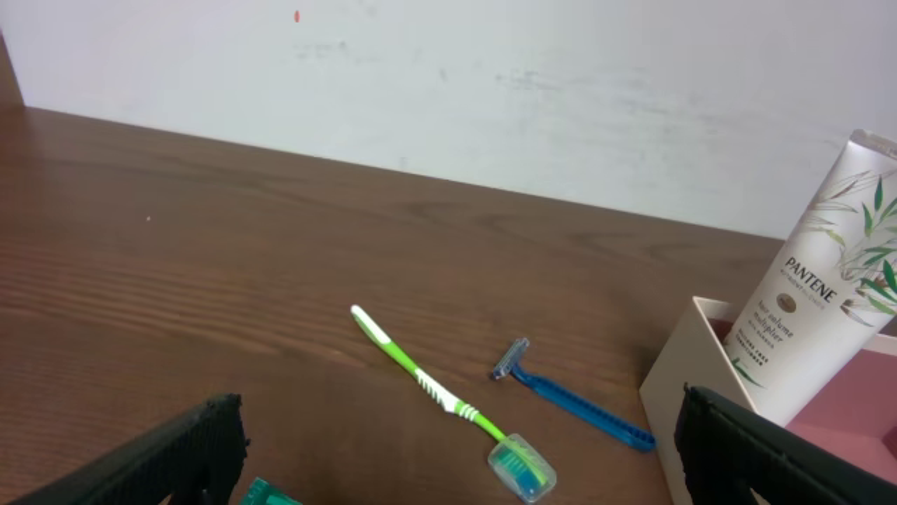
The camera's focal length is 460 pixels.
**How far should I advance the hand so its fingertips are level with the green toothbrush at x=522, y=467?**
108 mm from the fingertips.

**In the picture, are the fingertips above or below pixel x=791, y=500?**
In the picture, the fingertips are above pixel x=791, y=500.

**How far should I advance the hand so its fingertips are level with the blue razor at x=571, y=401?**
171 mm from the fingertips.

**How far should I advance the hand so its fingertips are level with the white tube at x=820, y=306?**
122 mm from the fingertips.

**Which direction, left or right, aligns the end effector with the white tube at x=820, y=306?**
Pretty sure it's right.

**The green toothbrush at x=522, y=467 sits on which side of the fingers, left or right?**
Going by the photo, right.

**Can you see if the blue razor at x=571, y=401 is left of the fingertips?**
no

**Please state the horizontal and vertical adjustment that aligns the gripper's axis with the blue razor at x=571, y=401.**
Shift 84 mm right and 163 mm down.

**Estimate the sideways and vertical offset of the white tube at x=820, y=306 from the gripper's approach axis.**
You'd move 187 mm right and 52 mm down.

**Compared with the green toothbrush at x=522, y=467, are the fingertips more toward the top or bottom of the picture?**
The fingertips are nearer the top of the picture than the green toothbrush at x=522, y=467.

